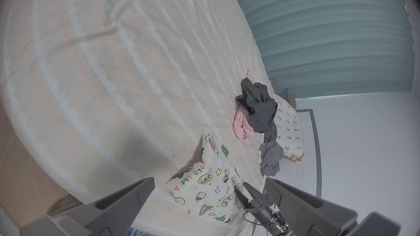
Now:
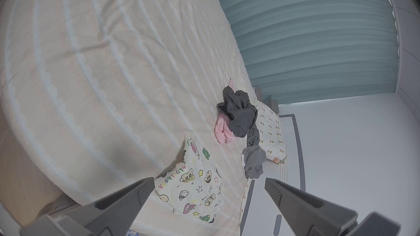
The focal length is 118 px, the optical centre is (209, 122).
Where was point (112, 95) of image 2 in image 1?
[121, 87]
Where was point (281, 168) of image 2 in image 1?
[298, 166]
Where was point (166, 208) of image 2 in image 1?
[181, 209]
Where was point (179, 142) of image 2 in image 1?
[197, 139]
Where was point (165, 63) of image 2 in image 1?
[180, 51]
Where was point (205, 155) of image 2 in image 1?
[224, 152]
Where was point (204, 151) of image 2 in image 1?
[223, 148]
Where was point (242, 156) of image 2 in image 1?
[259, 152]
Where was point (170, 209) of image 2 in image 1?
[185, 210]
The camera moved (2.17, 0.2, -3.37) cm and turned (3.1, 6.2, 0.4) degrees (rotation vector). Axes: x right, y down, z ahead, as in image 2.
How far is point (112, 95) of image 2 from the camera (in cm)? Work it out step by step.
Match in image 1: (121, 87)
Lens distortion: too large to triangulate
Estimated depth ~ 19.1 cm
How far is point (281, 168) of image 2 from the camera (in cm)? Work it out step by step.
Match in image 1: (298, 166)
Lens distortion: too large to triangulate
Estimated depth ~ 91.0 cm
